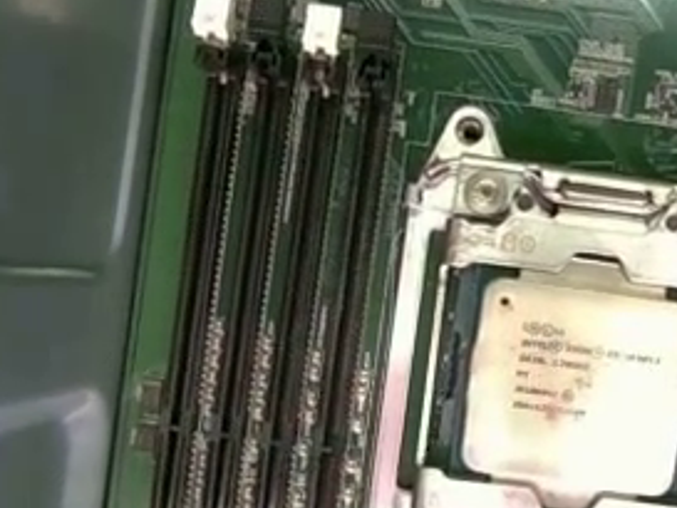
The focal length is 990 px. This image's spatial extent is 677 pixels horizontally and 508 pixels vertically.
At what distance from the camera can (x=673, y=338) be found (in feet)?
0.60

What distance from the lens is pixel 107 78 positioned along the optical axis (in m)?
0.19

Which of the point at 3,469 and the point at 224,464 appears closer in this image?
the point at 3,469

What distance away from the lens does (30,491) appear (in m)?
0.18

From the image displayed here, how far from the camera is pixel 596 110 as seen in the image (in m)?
0.19

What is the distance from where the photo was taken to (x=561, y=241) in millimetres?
187

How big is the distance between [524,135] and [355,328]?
0.169 ft

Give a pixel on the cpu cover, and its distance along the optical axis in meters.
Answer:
(410,370), 0.196 meters

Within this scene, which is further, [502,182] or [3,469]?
[502,182]

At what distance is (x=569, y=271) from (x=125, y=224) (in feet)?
0.29

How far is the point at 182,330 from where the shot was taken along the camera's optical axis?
0.20m

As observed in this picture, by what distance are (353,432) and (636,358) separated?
0.06m

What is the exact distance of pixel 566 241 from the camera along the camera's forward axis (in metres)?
0.19

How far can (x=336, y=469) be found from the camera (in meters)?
0.20

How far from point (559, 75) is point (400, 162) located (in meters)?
0.04

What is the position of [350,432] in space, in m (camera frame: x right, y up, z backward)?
(0.003, -0.036, -0.197)

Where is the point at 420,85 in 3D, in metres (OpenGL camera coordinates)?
(0.017, 0.034, -0.200)
